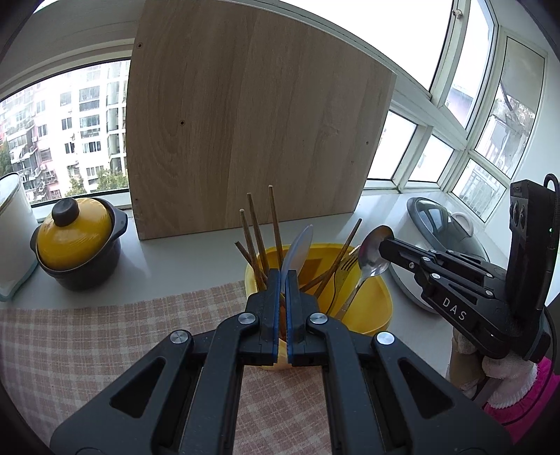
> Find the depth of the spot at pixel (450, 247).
The spot at pixel (450, 247) is at a depth of 31.7 cm.
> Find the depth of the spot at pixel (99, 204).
The spot at pixel (99, 204) is at a depth of 25.6 cm.
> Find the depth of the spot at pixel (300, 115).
The spot at pixel (300, 115) is at a depth of 35.6 cm.
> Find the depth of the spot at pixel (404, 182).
The spot at pixel (404, 182) is at a depth of 84.2 cm.
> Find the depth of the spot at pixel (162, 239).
The spot at pixel (162, 239) is at a depth of 35.6 cm.
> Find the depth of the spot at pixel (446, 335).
The spot at pixel (446, 335) is at a depth of 32.1 cm.
